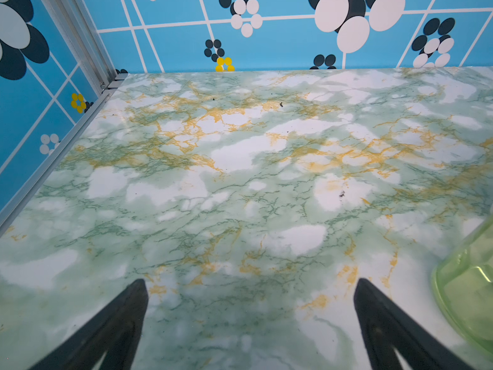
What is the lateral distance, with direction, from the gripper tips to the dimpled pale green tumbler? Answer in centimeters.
right by 14.2 cm
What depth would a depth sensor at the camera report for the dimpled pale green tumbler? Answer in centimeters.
~12.6 cm
